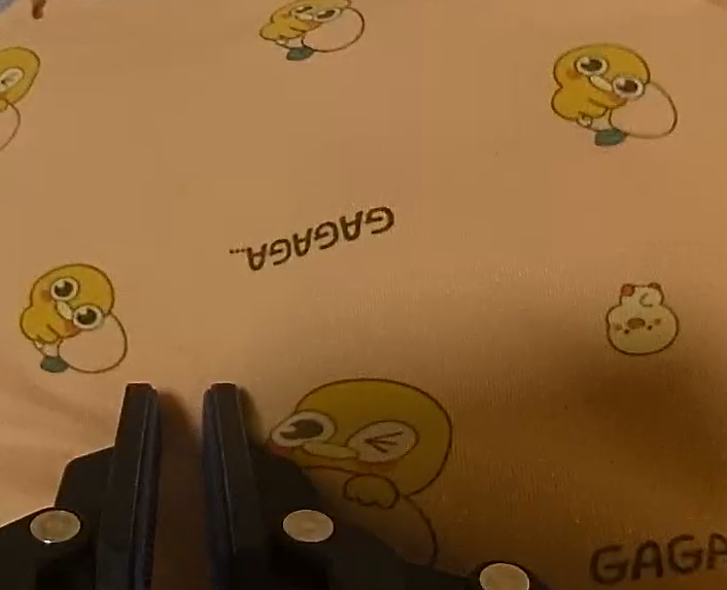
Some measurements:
Who's farther from the camera here, the point at 292,481 or the point at 517,213?
(A) the point at 517,213 (B) the point at 292,481
Answer:
A
Report the depth value at the point at 581,334.
(A) 0.101 m (B) 0.173 m (C) 0.297 m
Answer:
A
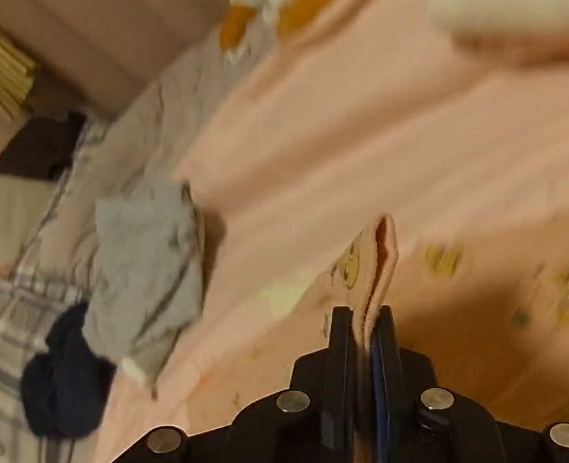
Who's farther from the camera here, the point at 93,174 or the point at 443,214?
(A) the point at 443,214 (B) the point at 93,174
Answer:
B
Report the depth value at the point at 566,338.
(A) 0.192 m (B) 0.124 m
Answer:
A
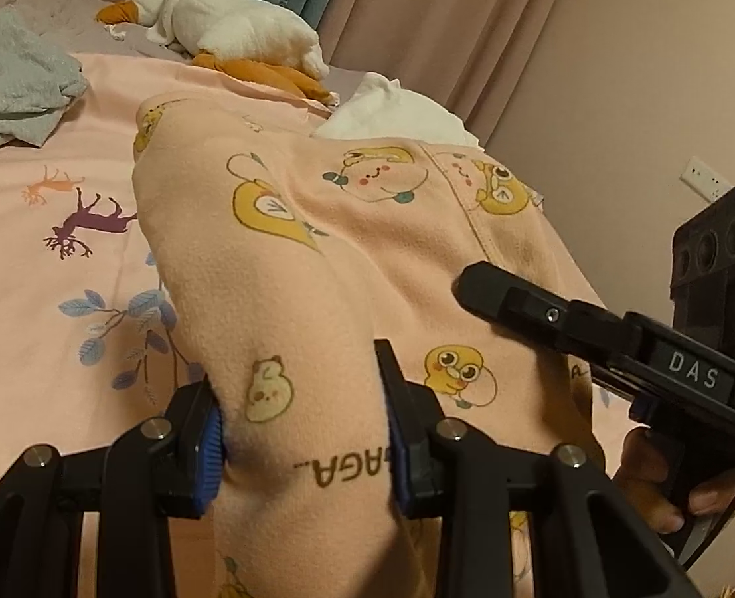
Who's farther from the camera here, the point at 174,119 or the point at 645,333?
(A) the point at 174,119 (B) the point at 645,333
Answer:
A
Report the depth value at the point at 563,125.
(A) 2.889 m (B) 1.387 m (C) 0.665 m
Answer:
B
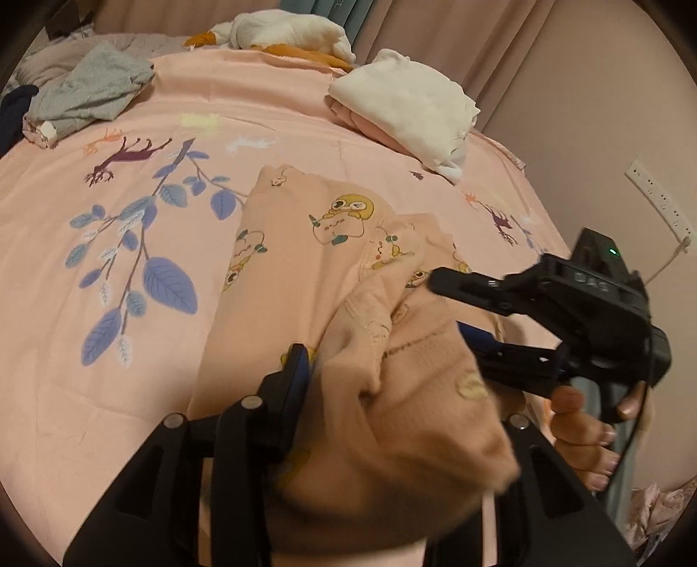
Who's farther from the camera here, the point at 201,365 or the point at 148,256?
(A) the point at 201,365 (B) the point at 148,256
Answer:
B
Report the depth value at the point at 510,223.
(A) 0.293 m (B) 0.461 m
Answer:
B
